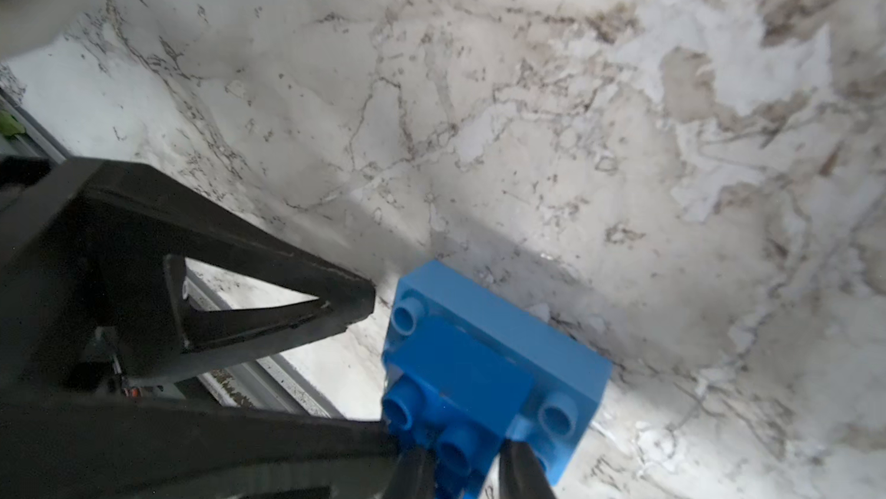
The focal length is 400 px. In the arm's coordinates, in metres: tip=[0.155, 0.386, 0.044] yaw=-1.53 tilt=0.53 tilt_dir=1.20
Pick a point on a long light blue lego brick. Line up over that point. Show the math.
Long light blue lego brick: pixel (506, 334)
Going straight down, the gripper lands at: (459, 469)
Gap right in the picture ≈ 0.003 m
Gap up in the picture ≈ 0.025 m
Picture right, in the arm's axes = (cos(yaw), sin(yaw)) = (cos(-1.53), sin(-1.53)) = (0.041, -0.999)
Picture up, in the arm's axes = (-sin(yaw), cos(yaw)) = (0.999, 0.041)
Move = gap right × picture right + gap up × picture up = 0.003 × (0.041, -0.999) + 0.025 × (0.999, 0.041) = (0.025, -0.002) m
New position = tip + move = (0.155, 0.386) + (0.025, -0.002) = (0.180, 0.384) m
Distance to move = √(0.025² + (-0.002)²) = 0.025 m
Lined up already (within 0.02 m)? 0.025 ≥ 0.02, so no
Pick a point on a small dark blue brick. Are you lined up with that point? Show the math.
Small dark blue brick: pixel (464, 376)
Going straight down, the gripper lands at: (459, 469)
Gap right in the picture ≈ -0.002 m
Gap up in the picture ≈ 0.020 m
Picture right, in the arm's axes = (cos(yaw), sin(yaw)) = (cos(-1.53), sin(-1.53)) = (0.041, -0.999)
Picture up, in the arm's axes = (-sin(yaw), cos(yaw)) = (0.999, 0.041)
Move = gap right × picture right + gap up × picture up = -0.002 × (0.041, -0.999) + 0.020 × (0.999, 0.041) = (0.020, 0.003) m
New position = tip + move = (0.155, 0.386) + (0.020, 0.003) = (0.175, 0.389) m
Distance to move = √(0.020² + 0.003²) = 0.02022 m
Lined up (within 0.02 m)? 0.02022 ≥ 0.02, so no
